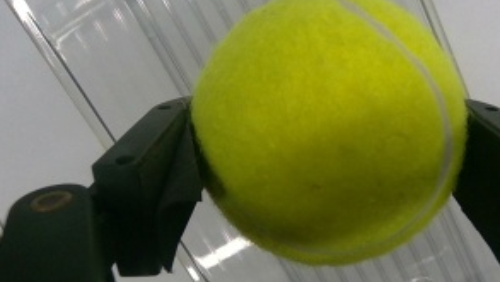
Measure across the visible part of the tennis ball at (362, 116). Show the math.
Physical size ≈ 6.6 cm
Edge pixels: (206, 161), (463, 88)
Size in the image = √((463 − 206)² + (161 − 88)²) = 267 px
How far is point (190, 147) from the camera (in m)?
0.096
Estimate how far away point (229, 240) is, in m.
0.191
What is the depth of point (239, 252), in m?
0.192
